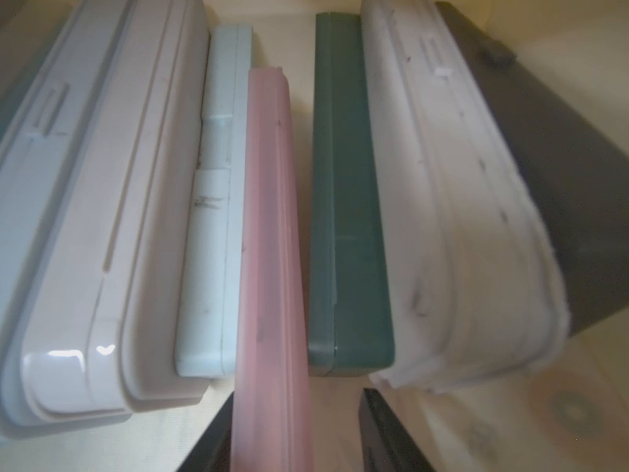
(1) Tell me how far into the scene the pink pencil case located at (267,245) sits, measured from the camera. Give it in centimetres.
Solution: ~8.6 cm
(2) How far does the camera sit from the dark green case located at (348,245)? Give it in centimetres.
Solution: ~10.0 cm
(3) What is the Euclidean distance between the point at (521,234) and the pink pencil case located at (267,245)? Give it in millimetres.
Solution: ~71 mm
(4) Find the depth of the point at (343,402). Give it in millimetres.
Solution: ~138 mm
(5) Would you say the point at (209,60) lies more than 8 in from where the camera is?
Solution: No
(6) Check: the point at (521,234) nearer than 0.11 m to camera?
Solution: Yes
